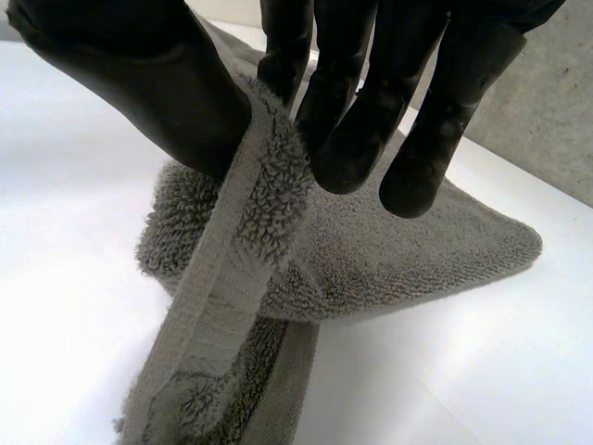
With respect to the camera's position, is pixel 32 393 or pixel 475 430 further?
pixel 475 430

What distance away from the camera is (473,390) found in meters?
0.196

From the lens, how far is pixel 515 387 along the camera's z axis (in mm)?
208

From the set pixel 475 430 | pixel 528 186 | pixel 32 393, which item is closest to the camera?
pixel 32 393

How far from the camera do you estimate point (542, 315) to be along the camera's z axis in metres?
0.275

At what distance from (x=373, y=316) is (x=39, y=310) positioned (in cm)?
16.8

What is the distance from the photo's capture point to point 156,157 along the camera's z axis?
272 millimetres

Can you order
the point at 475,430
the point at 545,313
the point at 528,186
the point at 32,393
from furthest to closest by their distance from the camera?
the point at 528,186, the point at 545,313, the point at 475,430, the point at 32,393

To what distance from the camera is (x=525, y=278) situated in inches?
12.40

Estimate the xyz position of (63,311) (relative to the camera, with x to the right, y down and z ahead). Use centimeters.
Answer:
(-10.4, 4.1, 16.4)

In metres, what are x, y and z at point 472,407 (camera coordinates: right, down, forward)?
(0.093, 0.098, 0.188)

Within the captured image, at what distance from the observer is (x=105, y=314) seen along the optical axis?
16.7 centimetres

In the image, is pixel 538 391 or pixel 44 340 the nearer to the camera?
pixel 44 340

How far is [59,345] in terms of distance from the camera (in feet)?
0.499

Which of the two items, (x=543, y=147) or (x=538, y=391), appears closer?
(x=538, y=391)

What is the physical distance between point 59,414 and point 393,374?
0.489 ft

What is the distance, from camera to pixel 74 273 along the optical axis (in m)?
0.179

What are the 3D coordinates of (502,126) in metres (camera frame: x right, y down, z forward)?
(0.358, -0.159, 0.619)

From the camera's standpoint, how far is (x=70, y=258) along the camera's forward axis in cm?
18.5

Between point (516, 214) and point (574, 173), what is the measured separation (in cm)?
21.0

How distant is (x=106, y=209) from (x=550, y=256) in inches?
16.18

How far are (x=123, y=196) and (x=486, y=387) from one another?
24.3 cm

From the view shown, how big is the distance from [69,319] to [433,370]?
0.606ft
